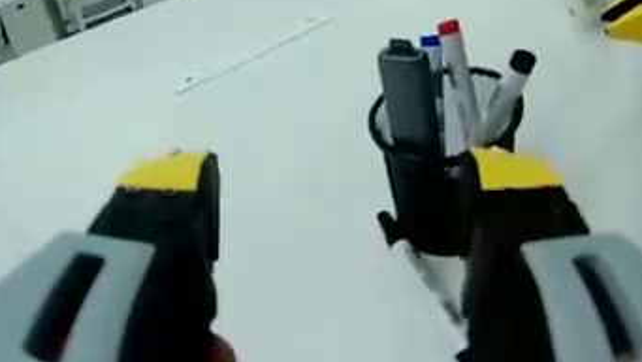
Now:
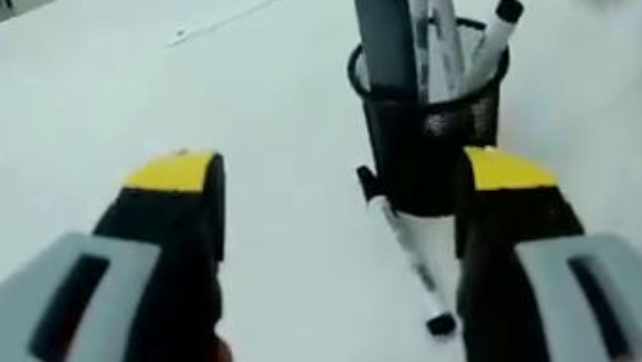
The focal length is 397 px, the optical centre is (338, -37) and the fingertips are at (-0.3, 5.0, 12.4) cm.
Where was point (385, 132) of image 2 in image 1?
[406, 183]
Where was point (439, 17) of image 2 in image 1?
[453, 68]
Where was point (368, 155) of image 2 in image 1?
[388, 201]
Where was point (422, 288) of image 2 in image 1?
[448, 322]
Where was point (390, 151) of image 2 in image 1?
[411, 199]
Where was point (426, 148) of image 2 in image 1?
[447, 193]
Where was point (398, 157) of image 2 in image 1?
[418, 203]
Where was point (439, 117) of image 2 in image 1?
[457, 166]
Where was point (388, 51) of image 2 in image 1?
[411, 109]
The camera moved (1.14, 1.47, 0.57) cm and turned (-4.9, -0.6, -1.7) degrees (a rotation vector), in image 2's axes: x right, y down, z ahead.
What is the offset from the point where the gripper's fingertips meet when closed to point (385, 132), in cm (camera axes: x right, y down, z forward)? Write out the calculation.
Match in image 1: (406, 183)
Lens distortion: too large to triangulate
Estimated depth ≈ 19.0 cm
Right of the camera ≈ 2.4 cm
Down from the camera ≈ 8.7 cm
Offset = (right, down, depth) - fingertips = (2.4, 8.7, 19.0) - (-0.3, 5.0, 12.4) = (2.7, 3.7, 6.6) cm
If I closed now, would that point be between the fingertips? no
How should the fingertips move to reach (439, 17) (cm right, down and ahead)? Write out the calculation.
Match in image 1: (453, 68)
Lens distortion: too large to triangulate
Estimated depth ≈ 23.0 cm
Right of the camera ≈ 6.0 cm
Down from the camera ≈ 3.2 cm
Offset = (right, down, depth) - fingertips = (6.0, 3.2, 23.0) - (-0.3, 5.0, 12.4) = (6.3, -1.8, 10.6) cm
If I closed now, would that point be between the fingertips? no
